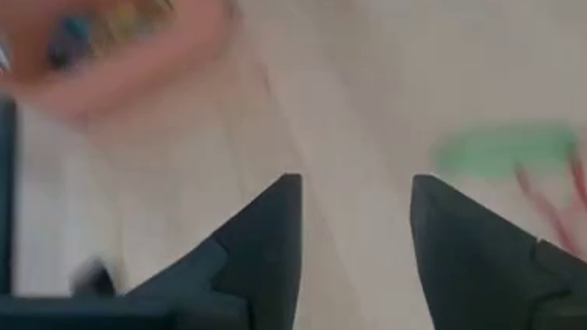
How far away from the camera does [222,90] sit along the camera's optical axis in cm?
39.5

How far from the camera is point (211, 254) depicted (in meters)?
0.070

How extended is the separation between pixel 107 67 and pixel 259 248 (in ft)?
1.171

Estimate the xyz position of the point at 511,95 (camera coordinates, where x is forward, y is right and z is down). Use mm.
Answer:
(302, 134, -43)

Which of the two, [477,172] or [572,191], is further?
[477,172]

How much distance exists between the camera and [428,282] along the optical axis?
9.6 centimetres

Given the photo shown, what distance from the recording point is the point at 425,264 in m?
0.097

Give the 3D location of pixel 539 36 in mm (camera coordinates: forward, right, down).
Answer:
(312, 158, -82)

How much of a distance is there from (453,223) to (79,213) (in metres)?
0.365

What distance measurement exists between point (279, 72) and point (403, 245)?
166mm

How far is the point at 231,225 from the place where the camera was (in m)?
0.081

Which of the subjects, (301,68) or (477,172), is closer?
(477,172)

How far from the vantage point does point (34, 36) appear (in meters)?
0.466

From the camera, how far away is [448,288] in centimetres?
8.5

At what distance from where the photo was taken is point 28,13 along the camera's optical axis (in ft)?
1.512

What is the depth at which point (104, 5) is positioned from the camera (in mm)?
484

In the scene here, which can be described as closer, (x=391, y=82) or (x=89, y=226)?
(x=391, y=82)

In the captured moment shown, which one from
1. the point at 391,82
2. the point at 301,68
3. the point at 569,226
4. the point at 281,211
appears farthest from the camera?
the point at 301,68

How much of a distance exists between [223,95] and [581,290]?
0.350 meters

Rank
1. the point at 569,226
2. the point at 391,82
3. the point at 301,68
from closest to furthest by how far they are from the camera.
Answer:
the point at 569,226 < the point at 391,82 < the point at 301,68

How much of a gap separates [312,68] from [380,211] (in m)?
0.126

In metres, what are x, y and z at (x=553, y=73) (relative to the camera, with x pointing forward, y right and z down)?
(0.297, 0.159, -0.056)

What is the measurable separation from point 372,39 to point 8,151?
337 millimetres
